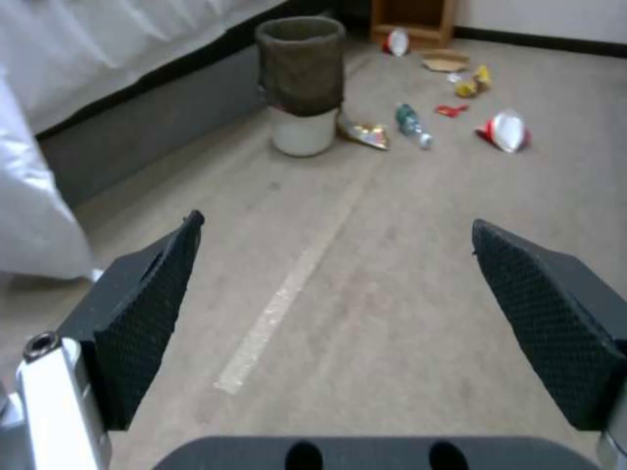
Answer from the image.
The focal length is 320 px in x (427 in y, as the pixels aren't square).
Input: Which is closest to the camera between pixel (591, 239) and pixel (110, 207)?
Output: pixel (591, 239)
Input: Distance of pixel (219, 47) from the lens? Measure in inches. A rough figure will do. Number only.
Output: 40
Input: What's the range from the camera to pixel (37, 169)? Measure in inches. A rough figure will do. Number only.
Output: 21
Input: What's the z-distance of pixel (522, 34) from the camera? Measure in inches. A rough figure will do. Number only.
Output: 64
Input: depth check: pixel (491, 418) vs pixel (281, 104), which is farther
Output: pixel (281, 104)
